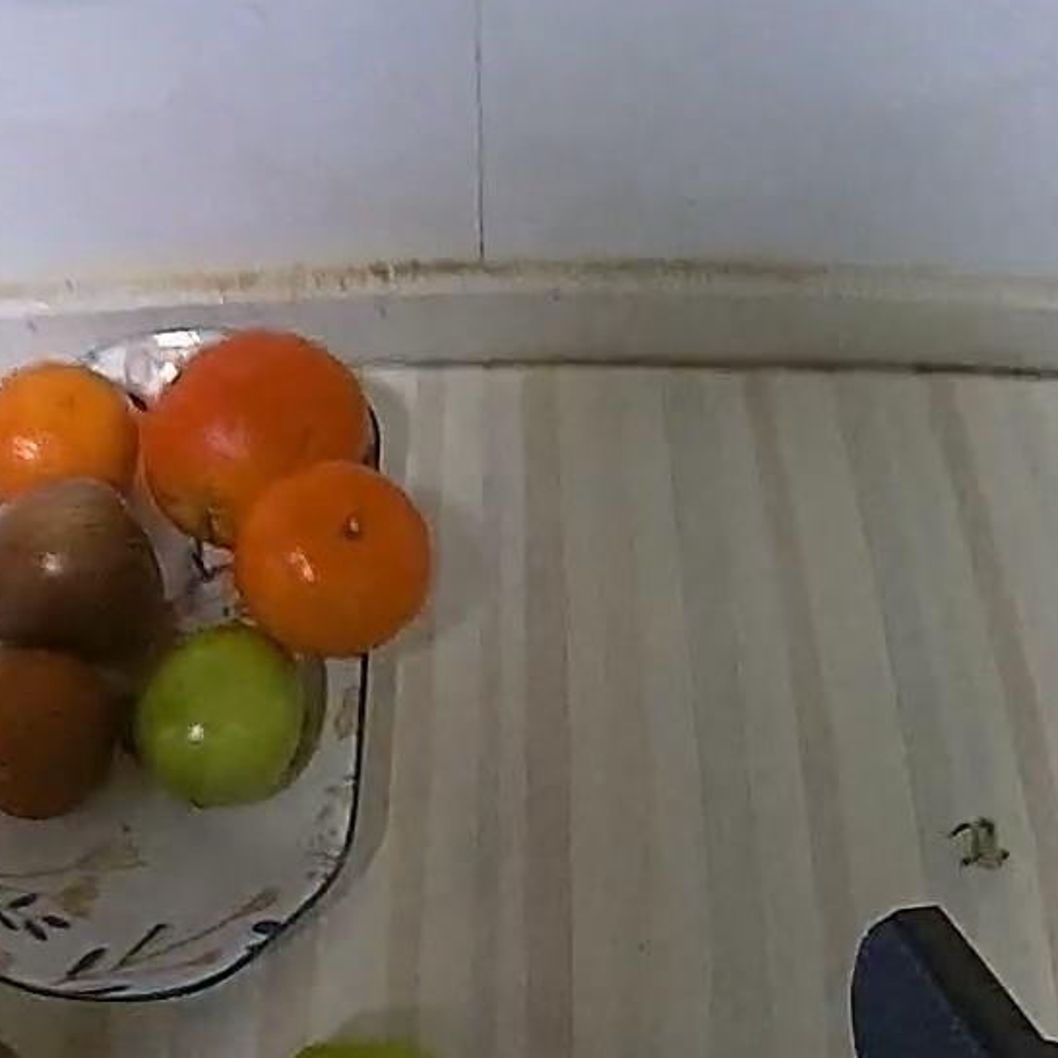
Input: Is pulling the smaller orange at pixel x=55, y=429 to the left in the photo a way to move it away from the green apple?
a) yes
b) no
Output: a
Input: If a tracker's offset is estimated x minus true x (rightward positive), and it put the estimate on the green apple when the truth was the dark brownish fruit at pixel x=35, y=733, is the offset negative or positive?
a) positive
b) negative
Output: a
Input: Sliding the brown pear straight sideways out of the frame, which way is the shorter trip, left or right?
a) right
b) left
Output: b
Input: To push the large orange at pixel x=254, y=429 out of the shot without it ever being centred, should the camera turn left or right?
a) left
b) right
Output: b
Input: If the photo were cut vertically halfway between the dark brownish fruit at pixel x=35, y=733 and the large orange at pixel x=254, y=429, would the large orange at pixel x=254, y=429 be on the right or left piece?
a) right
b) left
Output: a
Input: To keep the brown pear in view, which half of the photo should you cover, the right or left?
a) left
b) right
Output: b
